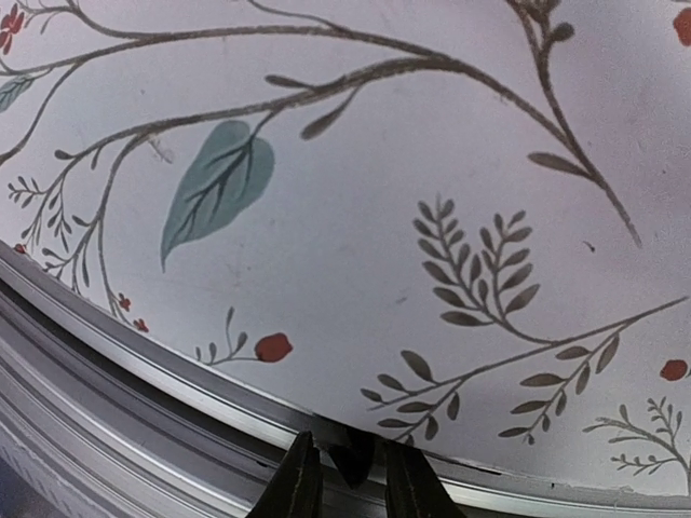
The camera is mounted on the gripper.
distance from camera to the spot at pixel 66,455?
0.108m
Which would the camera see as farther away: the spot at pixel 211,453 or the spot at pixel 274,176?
the spot at pixel 211,453
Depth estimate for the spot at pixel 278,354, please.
0.070m
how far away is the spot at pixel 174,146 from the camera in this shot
0.062m
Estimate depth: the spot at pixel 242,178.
0.062m
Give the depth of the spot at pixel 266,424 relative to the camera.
0.099m
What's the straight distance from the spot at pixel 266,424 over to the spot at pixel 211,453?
0.020m
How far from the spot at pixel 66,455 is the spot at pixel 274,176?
0.152m
